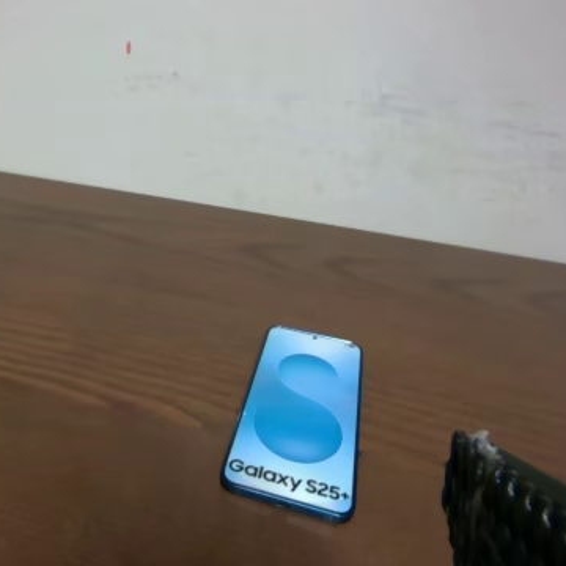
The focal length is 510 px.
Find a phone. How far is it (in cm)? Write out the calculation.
Pixel: (294, 442)
Endpoints: (245, 403), (358, 436)
Apparent size = √((358 - 245)² + (436 - 403)²) = 118 px
True size ≈ 7.3 cm
Distance from the camera = focal length · true size / apparent size = 510 · 7.3 / 118 = 31.6 cm
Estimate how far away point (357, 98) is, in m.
0.53
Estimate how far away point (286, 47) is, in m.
0.52
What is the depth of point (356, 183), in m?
0.58
